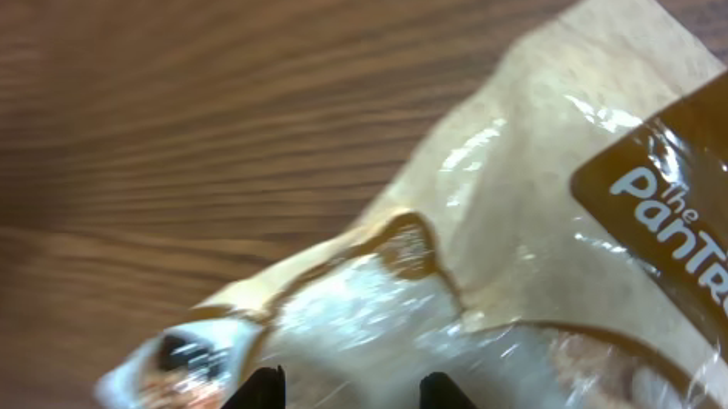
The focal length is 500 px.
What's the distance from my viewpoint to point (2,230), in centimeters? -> 25.4cm
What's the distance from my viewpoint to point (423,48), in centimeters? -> 18.6cm
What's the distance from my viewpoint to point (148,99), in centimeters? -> 22.9cm
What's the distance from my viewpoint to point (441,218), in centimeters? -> 17.0cm
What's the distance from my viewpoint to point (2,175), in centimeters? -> 25.8cm
